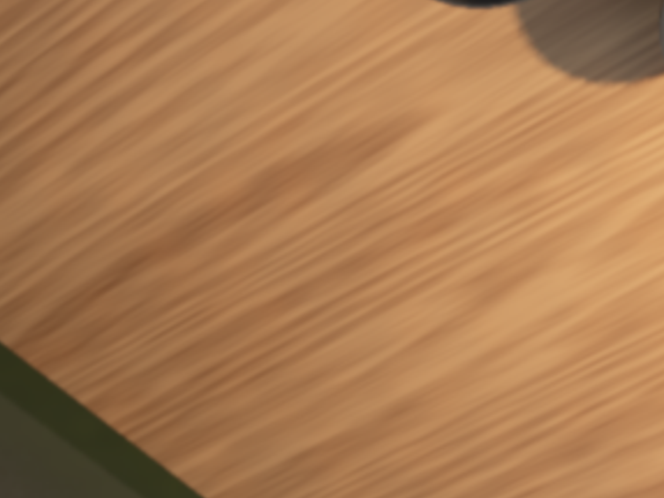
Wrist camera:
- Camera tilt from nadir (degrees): 39°
